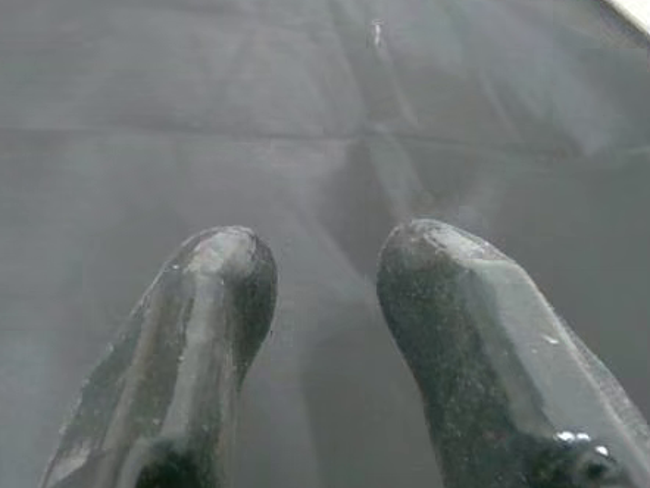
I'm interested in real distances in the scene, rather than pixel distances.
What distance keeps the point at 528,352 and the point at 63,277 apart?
0.17 metres

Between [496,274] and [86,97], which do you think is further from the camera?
[86,97]

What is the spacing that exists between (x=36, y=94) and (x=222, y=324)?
0.801ft

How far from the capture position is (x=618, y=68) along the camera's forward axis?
0.36m

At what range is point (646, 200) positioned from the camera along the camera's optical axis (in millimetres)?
274

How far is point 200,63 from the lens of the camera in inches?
11.79

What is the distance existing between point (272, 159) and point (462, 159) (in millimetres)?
87

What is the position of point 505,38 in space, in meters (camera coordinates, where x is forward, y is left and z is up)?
(0.365, -0.109, 0.125)

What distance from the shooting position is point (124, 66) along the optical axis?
288 millimetres

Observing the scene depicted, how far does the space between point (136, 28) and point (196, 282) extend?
28.4 centimetres

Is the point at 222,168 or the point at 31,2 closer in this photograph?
the point at 222,168

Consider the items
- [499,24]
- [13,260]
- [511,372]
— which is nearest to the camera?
[511,372]

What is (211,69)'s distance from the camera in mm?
298

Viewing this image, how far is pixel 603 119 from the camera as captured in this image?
31.6cm

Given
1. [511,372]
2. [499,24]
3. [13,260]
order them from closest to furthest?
[511,372]
[13,260]
[499,24]

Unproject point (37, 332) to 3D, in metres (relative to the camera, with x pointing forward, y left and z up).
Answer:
(0.182, 0.091, -0.028)

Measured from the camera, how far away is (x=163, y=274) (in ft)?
0.26

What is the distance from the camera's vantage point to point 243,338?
78 mm

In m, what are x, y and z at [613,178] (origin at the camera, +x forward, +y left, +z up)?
(0.282, -0.132, 0.030)

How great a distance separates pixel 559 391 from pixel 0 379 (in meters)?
0.16

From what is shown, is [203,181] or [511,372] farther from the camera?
[203,181]

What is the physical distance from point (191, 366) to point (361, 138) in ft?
0.73

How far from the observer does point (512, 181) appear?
270mm
